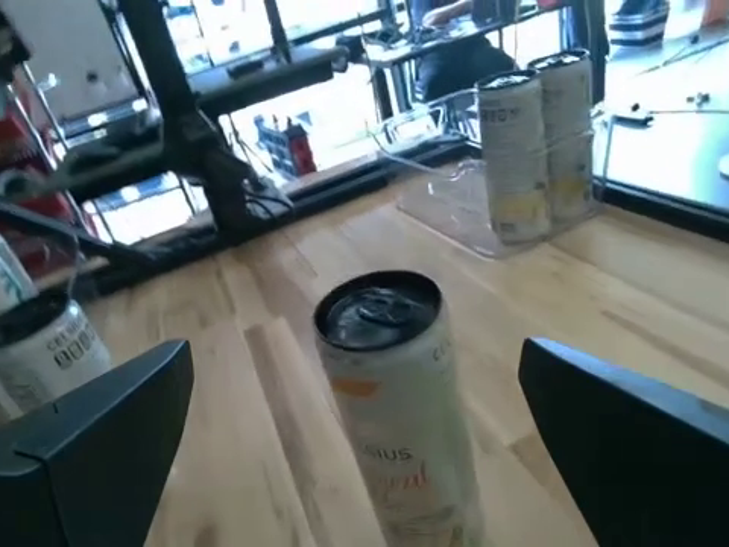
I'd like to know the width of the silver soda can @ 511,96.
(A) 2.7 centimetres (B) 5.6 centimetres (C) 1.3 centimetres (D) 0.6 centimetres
(B)
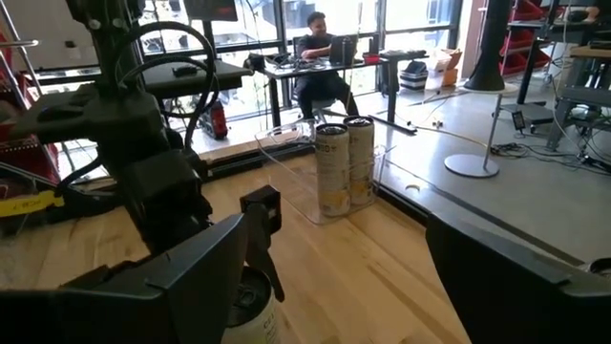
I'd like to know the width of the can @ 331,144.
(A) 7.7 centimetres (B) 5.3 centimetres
(B)
